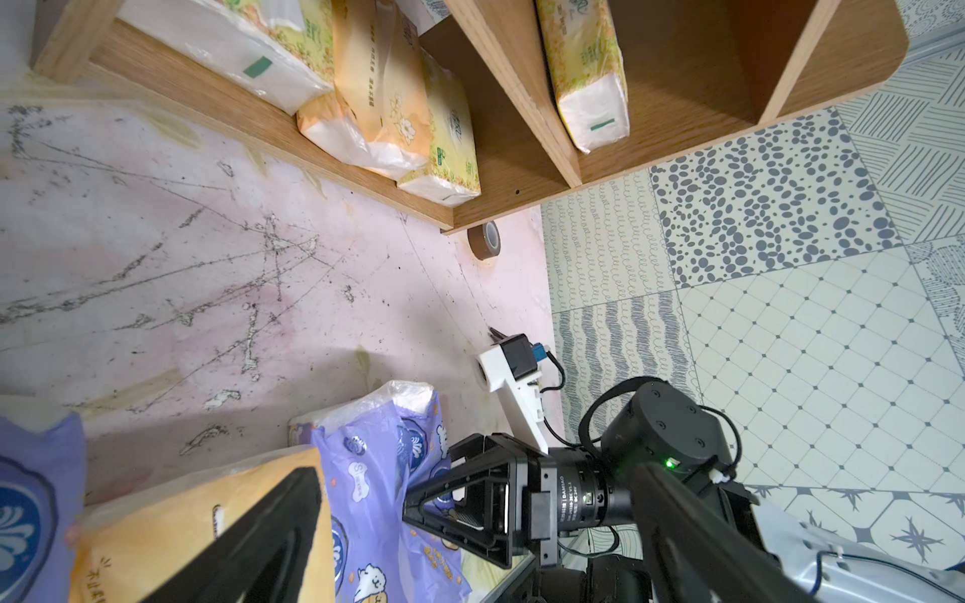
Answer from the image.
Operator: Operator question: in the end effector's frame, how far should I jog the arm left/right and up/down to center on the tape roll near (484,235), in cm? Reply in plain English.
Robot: The in-plane displacement from the gripper axis to the tape roll near (484,235) amounts to 1.1 centimetres right and 5.7 centimetres down.
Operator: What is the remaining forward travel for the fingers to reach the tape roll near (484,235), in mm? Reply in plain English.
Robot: The remaining forward travel before the fingers are even with the tape roll near (484,235) is 394 millimetres.
